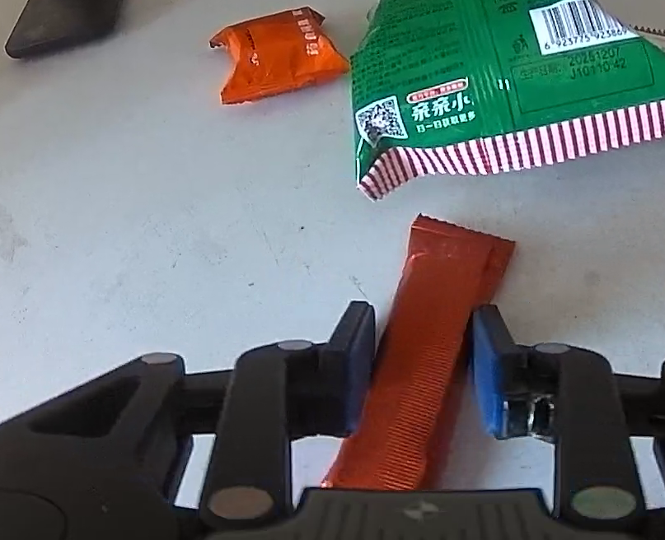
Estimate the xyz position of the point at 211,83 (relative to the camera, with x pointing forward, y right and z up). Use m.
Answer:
(0.261, -0.055, 0.081)

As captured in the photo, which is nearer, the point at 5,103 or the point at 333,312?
the point at 333,312

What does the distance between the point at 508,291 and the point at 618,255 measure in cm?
4.1

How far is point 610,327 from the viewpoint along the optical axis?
17.1 cm

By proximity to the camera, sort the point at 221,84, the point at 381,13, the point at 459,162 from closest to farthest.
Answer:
the point at 459,162
the point at 381,13
the point at 221,84

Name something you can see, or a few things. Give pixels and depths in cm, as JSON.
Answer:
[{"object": "long red-orange snack stick", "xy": [425, 360], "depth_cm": 14.3}, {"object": "large green bag", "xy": [508, 71], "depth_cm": 16.7}, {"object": "black stand", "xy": [70, 3], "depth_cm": 31.2}, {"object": "small orange packet", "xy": [276, 54], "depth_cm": 23.7}, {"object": "white table", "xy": [54, 195], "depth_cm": 22.5}]

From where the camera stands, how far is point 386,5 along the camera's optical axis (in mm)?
207

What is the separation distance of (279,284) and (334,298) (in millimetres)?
18

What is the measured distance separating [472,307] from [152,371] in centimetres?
8.6

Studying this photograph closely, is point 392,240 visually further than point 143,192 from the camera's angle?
No

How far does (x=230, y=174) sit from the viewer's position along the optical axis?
8.82 inches

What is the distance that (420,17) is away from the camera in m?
0.190

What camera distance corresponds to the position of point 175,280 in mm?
196

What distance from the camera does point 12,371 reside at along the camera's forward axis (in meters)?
0.178

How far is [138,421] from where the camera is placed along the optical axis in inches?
3.29

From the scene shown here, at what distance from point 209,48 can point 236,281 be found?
5.59 inches

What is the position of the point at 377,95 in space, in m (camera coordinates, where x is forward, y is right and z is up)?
(0.182, 0.013, 0.053)

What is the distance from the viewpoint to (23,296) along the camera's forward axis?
7.71 inches
